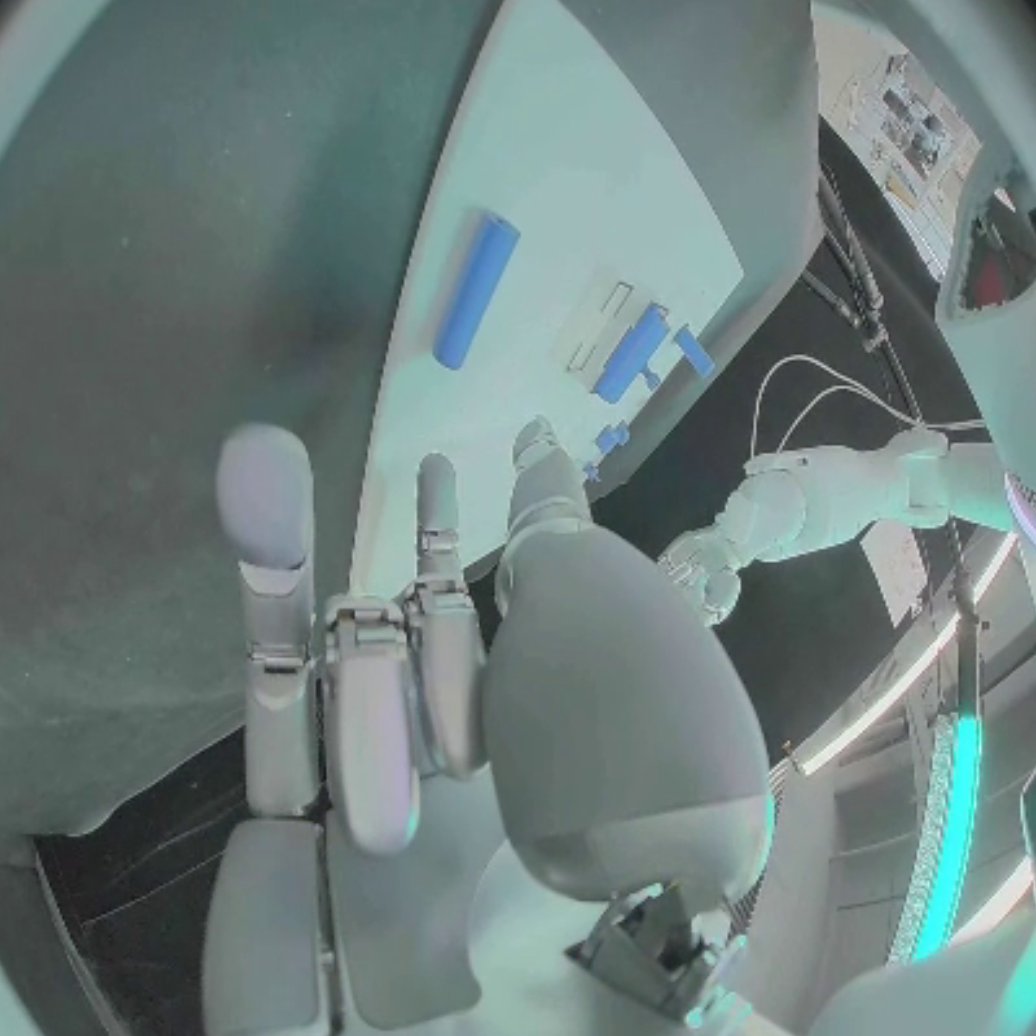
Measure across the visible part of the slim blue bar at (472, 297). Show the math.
True size ≈ 4.9 cm
Edges: (447, 365), (503, 217)
Size in pixels = √((503 − 447)² + (365 − 217)²) = 158 px
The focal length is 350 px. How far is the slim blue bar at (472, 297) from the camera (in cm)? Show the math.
Depth = focal length × true size / size in pixels = 350 × 4.9 / 158 = 10.9 cm
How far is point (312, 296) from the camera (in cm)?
9.0
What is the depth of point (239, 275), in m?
0.07
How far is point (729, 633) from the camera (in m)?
1.00
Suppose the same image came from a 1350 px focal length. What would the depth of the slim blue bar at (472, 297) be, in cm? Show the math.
Depth = focal length × true size / size in pixels = 1350 × 4.9 / 158 = 41.9 cm
